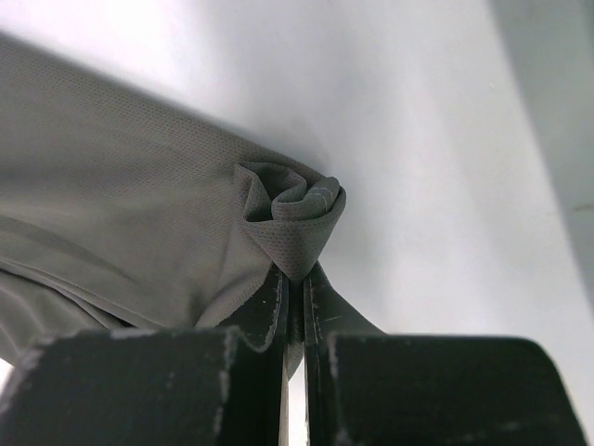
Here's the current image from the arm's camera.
Input: How far ahead of the fingertips is the grey cloth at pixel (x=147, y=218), measured along the gripper's pointing direction, in millimetres?
Output: 31
Input: sideways offset the grey cloth vs gripper
In millimetres, please.
Output: left by 73
